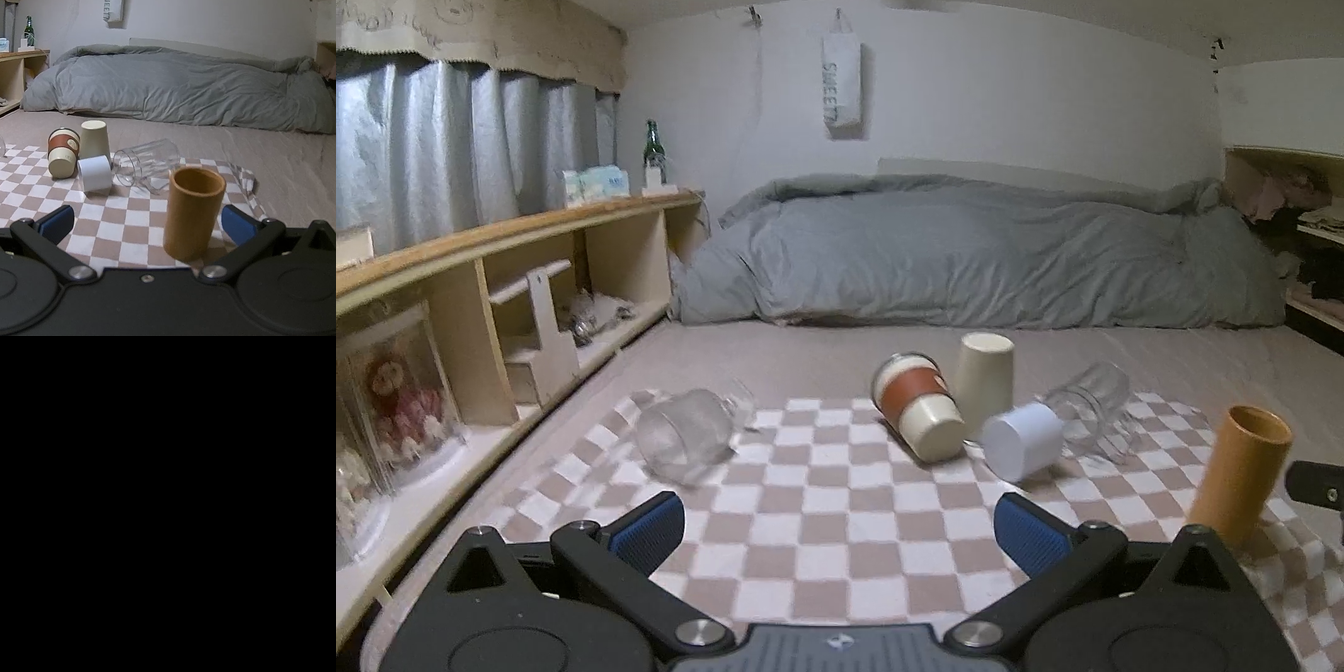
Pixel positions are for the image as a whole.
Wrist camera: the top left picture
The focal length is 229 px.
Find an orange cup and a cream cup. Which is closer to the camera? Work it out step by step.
Orange cup: pixel (193, 215), depth ≈ 26.0 cm
Cream cup: pixel (95, 143), depth ≈ 47.6 cm
Comparison: 26.0 < 47.6
Answer: orange cup
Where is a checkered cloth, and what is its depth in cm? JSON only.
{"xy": [22, 182], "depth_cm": 42.9}
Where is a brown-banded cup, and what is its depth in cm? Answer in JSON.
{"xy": [62, 157], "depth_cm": 44.5}
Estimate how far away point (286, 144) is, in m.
0.934
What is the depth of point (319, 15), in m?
1.149
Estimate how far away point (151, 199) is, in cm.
42.4
